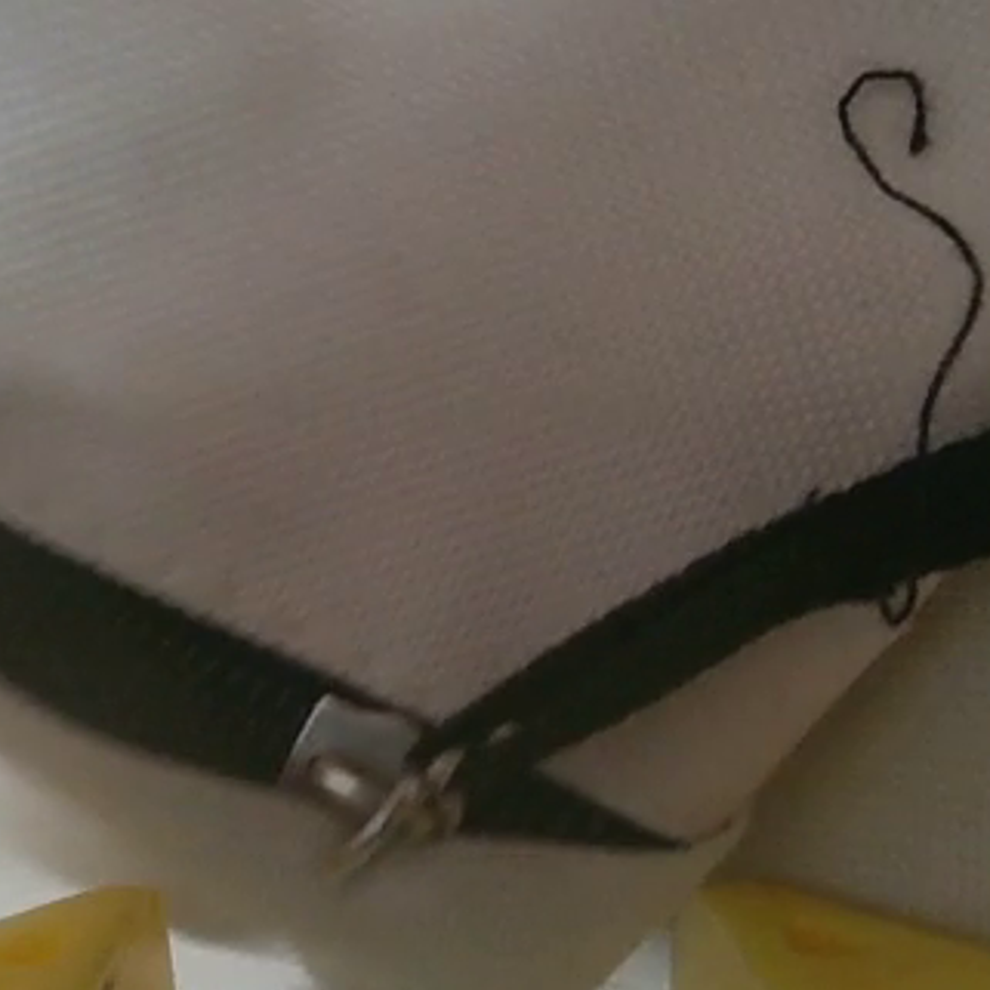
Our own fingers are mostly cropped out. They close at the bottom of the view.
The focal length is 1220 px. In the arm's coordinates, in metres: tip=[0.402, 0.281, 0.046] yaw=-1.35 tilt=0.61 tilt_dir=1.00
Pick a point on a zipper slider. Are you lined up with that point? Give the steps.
Zipper slider: pixel (371, 778)
Spot straight below the gripper: (434, 935)
Offset right in the image: about -0.003 m
Offset up in the image: about 0.013 m
Image right, in the arm's axes = (cos(yaw), sin(yaw)) = (cos(-1.35), sin(-1.35)) = (0.219, -0.976)
Image up, in the arm's axes = (-sin(yaw), cos(yaw)) = (0.976, 0.219)
Move = offset right * image right + offset up * image up = -0.003 * (0.219, -0.976) + 0.013 * (0.976, 0.219) = (0.012, 0.006) m
Target = tip + move = (0.402, 0.281) + (0.012, 0.006) = (0.414, 0.287) m
Length of the move = sqrt(0.012^2 + 0.006^2) = 0.013 m
Lined up (within 0.02 m)? 0.013 < 0.02, so yes
